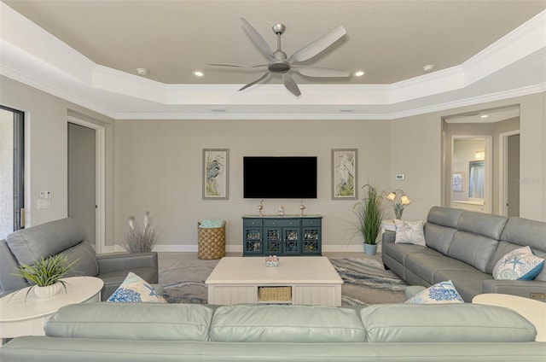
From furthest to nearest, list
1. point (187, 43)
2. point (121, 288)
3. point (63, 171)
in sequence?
point (63, 171) → point (187, 43) → point (121, 288)

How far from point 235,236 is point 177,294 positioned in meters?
1.97

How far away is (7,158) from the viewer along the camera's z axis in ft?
10.0

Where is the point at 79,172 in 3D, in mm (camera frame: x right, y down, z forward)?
(-3559, -149, 4832)

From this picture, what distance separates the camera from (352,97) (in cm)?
436

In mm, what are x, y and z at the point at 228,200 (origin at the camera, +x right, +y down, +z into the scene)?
(-863, 370, 5055)

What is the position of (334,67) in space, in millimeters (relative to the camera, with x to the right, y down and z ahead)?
(846, -1547, 3590)

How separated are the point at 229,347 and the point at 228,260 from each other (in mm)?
2228

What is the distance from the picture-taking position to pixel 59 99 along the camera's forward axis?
11.9 ft

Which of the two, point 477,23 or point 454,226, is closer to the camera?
point 477,23

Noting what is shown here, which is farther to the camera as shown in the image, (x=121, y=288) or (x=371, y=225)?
(x=371, y=225)

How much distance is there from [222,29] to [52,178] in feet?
9.75

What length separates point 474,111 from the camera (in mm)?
4086

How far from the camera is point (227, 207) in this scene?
5.05 metres

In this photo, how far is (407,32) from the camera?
108 inches

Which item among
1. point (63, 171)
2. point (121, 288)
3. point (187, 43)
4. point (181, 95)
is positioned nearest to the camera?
point (121, 288)

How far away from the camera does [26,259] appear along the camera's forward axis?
199 cm

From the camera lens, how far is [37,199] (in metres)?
3.29

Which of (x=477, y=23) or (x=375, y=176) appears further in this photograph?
(x=375, y=176)

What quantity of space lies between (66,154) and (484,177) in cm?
780

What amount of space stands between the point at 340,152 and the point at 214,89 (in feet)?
8.43

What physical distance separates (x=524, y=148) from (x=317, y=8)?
3463 mm

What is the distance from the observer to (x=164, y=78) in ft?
13.1
